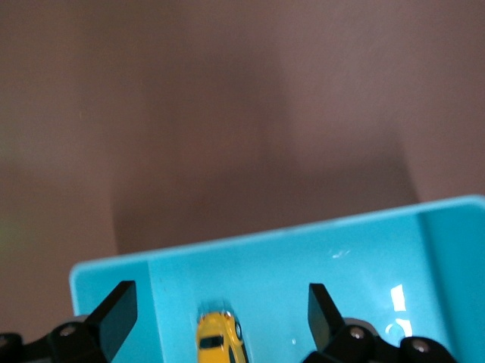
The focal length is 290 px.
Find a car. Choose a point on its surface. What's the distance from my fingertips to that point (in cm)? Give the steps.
Where the fingertips would meet: pixel (225, 289), depth ≈ 16.4 cm
Car: pixel (220, 333), depth ≈ 28.9 cm
Forward = object depth - fingertip depth = 28.9 - 16.4 = 12.5 cm
Right of the fingertips ≈ -1.3 cm
Down from the fingertips ≈ 9.0 cm
Distance = sqrt(forward^2 + right^2 + down^2) = sqrt(12.5^2 + (-1.3)^2 + 9.0^2) = 15.5 cm
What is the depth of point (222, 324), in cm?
29.6
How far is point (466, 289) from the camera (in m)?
0.226
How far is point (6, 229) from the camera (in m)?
0.402
